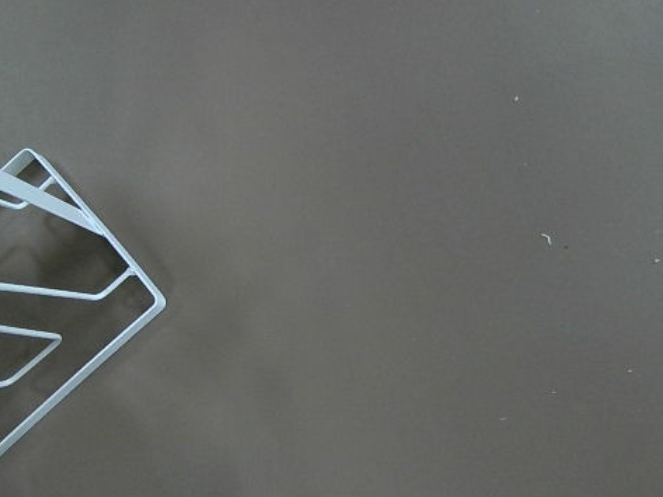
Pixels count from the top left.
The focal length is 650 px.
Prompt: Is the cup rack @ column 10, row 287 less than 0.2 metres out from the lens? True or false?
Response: false

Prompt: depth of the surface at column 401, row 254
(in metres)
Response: roughly 0.380 metres

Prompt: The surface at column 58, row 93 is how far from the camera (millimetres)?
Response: roughly 422 millimetres

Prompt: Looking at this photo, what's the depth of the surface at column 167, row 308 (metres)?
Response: roughly 0.388 metres

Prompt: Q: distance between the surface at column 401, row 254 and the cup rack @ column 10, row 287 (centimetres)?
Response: roughly 20.5 centimetres

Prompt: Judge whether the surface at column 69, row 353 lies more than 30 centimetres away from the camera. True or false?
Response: true

